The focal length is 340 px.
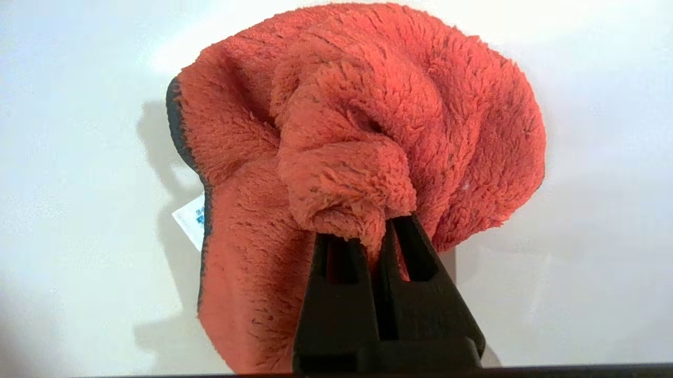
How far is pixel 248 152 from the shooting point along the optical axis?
4.56 inches

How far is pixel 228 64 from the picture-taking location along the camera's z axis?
11.5 cm

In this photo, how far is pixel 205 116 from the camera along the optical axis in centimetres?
11.5

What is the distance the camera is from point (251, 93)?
0.117 meters

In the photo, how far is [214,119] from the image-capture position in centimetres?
11.5

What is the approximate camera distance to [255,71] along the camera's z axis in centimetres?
11.5
